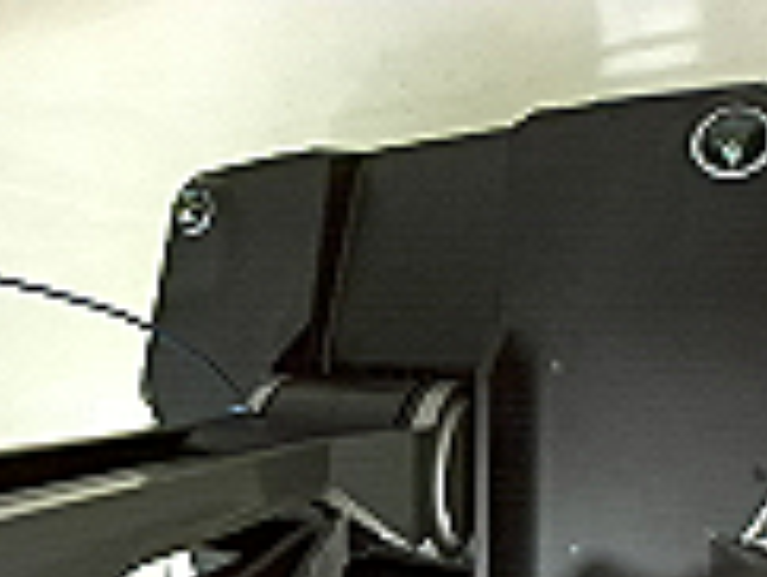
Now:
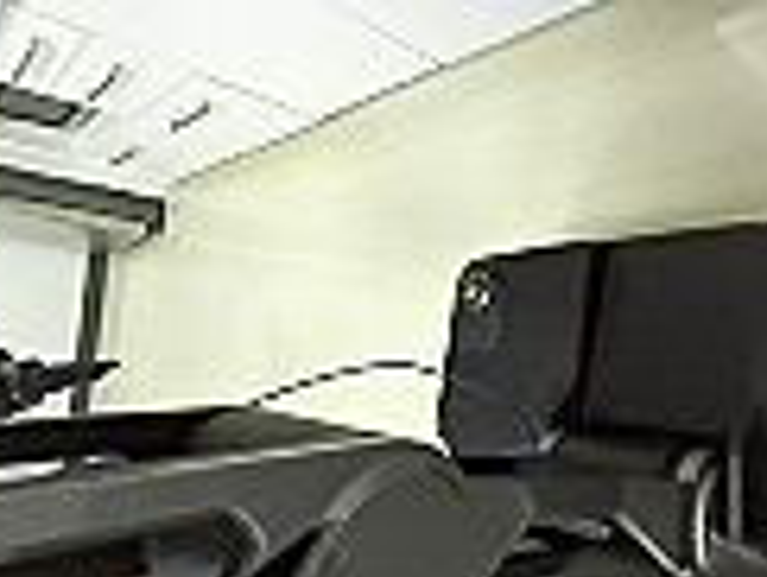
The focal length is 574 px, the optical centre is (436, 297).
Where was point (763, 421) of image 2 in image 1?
[515, 345]
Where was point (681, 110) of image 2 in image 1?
[445, 28]
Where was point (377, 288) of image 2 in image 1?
[95, 234]
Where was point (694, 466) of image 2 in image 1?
[434, 407]
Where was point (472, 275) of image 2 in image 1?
[191, 193]
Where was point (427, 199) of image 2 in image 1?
[160, 123]
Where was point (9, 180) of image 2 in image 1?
out of view
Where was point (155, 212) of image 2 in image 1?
out of view
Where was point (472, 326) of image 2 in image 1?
[188, 254]
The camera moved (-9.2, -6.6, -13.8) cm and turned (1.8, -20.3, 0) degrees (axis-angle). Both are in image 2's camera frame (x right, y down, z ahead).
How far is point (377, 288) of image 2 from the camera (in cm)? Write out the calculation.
Same point in image 1: (95, 234)
Lens distortion: small
With the camera's turn undone = (95, 234) rotated by (-1.8, 20.3, 0) degrees = (331, 259)
Disparity in x = 331 - 377 = -46 px
Pixels from centre = 331 - 436 = -105 px
Depth = (focal length · move right - pixels from centre · move ahead) / disparity = (574 · (-9.2) - (-105) · (-13.8)) / (-46) = (-5280.8 - 1449) / (-46) = -6729.8 / (-46) = 146.3 cm
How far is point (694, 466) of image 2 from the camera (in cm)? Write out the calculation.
Same point in image 1: (434, 407)
Lens distortion: small
With the camera's turn undone = (434, 407) rotated by (-1.8, 20.3, 0) degrees = (647, 434)
Disparity in x = 647 - 694 = -47 px
Pixels from centre = 647 - 436 = 211 px
Depth = (focal length · move right - pixels from centre · move ahead) / disparity = (574 · (-9.2) - 211 · (-13.8)) / (-47) = (-5280.8 - (-2911.8)) / (-47) = -2369 / (-47) = 50.4 cm
